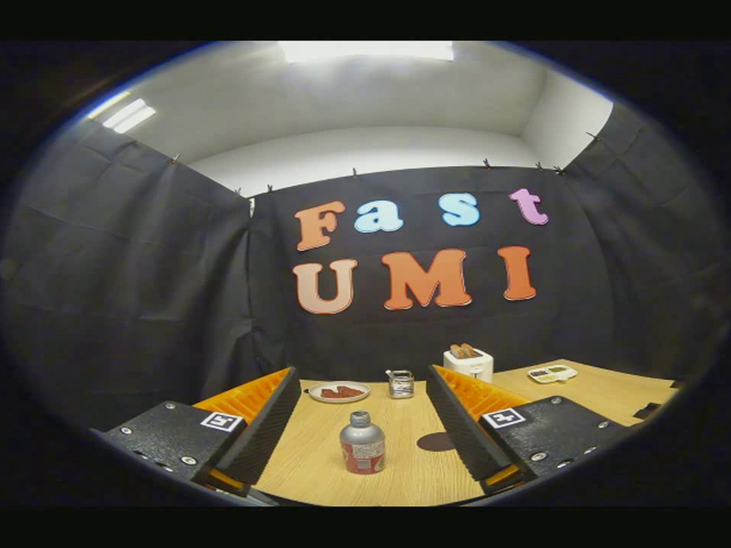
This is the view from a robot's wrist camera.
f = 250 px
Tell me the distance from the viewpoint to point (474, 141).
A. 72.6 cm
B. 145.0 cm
B. 145.0 cm
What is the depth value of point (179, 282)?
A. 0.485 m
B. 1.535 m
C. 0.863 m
C. 0.863 m
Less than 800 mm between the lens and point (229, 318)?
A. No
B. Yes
A. No
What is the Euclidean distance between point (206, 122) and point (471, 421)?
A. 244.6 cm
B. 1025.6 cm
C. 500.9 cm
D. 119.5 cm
A. 244.6 cm
